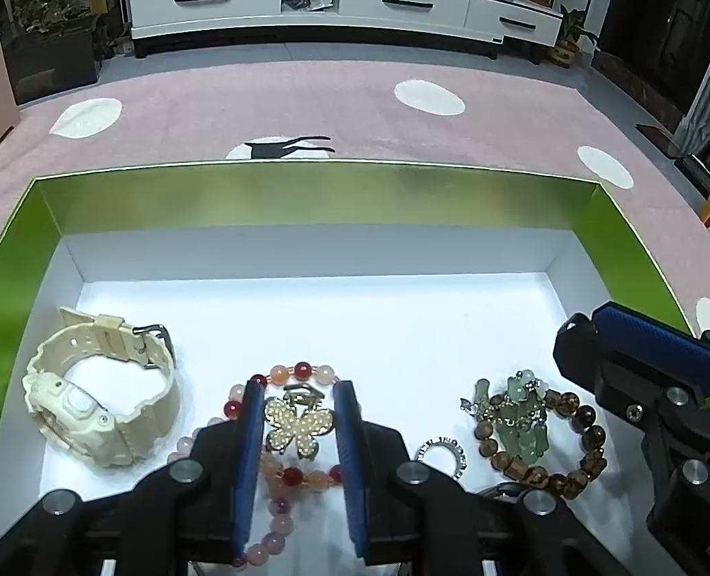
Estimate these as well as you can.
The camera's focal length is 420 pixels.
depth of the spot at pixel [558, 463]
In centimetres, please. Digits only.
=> 16.7
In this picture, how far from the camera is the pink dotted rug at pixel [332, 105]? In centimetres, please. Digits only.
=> 33.9
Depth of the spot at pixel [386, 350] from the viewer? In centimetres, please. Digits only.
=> 19.5
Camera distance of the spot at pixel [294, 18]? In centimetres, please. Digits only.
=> 142.8
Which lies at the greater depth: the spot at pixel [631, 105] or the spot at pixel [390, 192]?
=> spot at pixel [631, 105]
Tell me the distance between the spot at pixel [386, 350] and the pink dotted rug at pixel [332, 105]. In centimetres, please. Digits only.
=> 23.8
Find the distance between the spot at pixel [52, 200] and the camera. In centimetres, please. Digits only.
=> 14.4
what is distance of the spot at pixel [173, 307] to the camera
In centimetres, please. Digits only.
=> 18.9
